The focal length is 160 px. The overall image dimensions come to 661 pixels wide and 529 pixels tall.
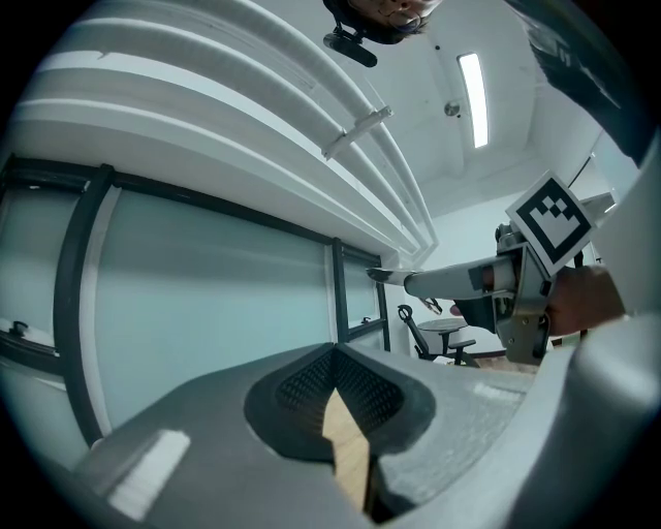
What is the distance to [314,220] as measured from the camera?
3.523 feet

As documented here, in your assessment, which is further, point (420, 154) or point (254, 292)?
point (420, 154)

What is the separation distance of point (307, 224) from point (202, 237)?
2.251ft

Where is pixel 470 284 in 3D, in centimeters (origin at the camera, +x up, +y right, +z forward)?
(-1.7, 12.0, 10.8)

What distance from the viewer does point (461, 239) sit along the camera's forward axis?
81.80 inches

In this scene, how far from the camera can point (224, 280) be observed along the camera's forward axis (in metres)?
0.742

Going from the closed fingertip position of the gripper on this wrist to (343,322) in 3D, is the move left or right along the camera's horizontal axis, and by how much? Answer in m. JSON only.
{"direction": "right", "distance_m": 0.092}

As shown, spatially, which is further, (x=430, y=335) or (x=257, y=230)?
(x=430, y=335)

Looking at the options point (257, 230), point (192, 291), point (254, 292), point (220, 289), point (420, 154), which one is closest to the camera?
point (192, 291)

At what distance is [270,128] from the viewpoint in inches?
23.02

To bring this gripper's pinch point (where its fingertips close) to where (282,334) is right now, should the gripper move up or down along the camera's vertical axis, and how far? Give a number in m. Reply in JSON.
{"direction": "down", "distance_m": 0.386}

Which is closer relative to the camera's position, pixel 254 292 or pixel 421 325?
pixel 254 292

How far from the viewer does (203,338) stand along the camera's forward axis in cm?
59.4

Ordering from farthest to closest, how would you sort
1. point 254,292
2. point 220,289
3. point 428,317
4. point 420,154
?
point 428,317 → point 420,154 → point 254,292 → point 220,289

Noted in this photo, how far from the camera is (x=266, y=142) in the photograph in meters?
0.648

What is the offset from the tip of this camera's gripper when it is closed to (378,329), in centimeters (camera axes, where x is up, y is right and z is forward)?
(-71.6, 56.1, 165.0)

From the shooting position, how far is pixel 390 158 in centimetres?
78.7

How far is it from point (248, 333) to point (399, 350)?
5.536 ft

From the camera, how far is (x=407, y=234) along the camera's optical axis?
2.040 m

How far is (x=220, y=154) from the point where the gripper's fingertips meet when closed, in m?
0.806

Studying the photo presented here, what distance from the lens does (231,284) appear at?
767 millimetres

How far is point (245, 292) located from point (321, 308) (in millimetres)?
612

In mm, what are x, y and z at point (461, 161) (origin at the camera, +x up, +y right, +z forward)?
(1785, 2228, 1911)

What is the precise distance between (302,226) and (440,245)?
2.365m

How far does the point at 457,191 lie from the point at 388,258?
1.912 metres

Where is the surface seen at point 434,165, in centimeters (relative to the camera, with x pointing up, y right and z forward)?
(169.1, 174.4, 209.0)

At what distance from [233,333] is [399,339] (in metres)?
1.735
